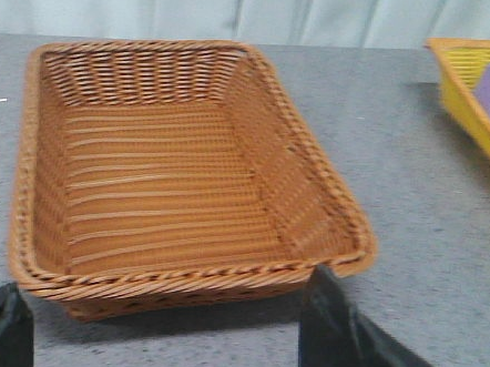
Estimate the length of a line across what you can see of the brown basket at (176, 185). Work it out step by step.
Real size ≈ 24.0 cm
Edges: (16, 184), (333, 170)
Size in the image = √((333 − 16)² + (184 − 170)²) = 317 px
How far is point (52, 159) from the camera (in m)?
0.461
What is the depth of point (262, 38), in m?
0.762
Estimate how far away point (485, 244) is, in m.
0.472
